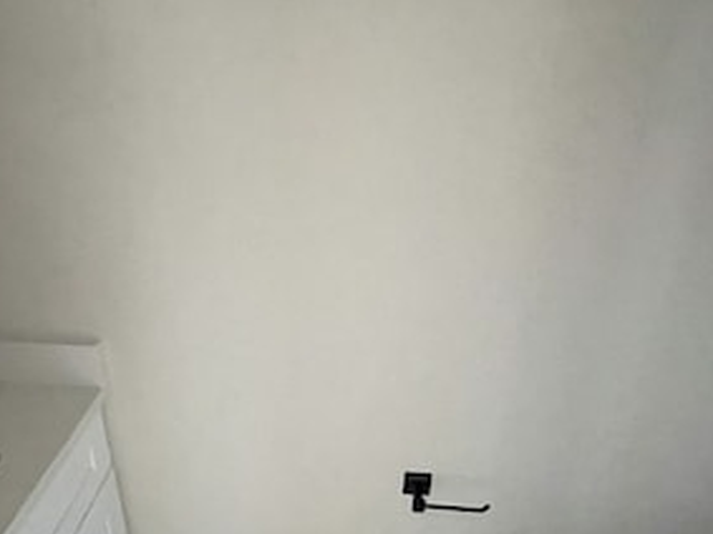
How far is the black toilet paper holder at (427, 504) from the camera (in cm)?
152.6
